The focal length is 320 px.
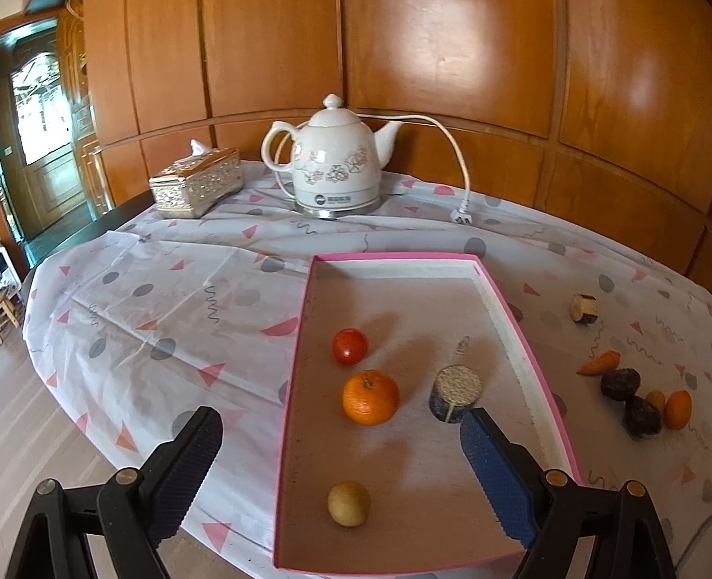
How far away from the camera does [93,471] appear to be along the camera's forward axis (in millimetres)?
185

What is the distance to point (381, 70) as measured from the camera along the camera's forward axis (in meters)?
0.489

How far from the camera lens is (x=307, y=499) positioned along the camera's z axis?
168 millimetres

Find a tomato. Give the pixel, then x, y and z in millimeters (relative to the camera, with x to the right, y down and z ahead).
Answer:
(350, 346), at (-5, 45, 251)

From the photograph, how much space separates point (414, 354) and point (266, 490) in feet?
0.538

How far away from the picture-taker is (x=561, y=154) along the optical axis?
440 mm

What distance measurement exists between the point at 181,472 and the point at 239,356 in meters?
0.211

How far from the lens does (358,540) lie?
0.146 metres

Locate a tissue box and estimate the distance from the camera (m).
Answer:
(194, 179), 0.516 m

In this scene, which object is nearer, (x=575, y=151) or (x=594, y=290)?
(x=594, y=290)

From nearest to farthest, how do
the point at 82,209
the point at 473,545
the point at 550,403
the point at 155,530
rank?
the point at 155,530, the point at 473,545, the point at 550,403, the point at 82,209

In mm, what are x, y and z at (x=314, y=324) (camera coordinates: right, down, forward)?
(-39, 33, 296)

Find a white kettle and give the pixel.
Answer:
(331, 165)

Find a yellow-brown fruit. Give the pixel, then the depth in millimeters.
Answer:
[350,502], 147 millimeters

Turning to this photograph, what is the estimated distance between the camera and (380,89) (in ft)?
1.684

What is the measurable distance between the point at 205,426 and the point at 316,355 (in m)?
0.182

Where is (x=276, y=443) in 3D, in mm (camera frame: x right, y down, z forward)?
(-56, 108, 203)

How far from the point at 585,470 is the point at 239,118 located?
86.9 cm

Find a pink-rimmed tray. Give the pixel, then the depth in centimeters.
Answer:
[510, 321], 26.7 centimeters

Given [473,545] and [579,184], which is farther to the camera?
[579,184]

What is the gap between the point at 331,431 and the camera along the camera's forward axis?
0.210 metres

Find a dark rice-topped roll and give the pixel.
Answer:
[456,391]

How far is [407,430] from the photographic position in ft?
0.691
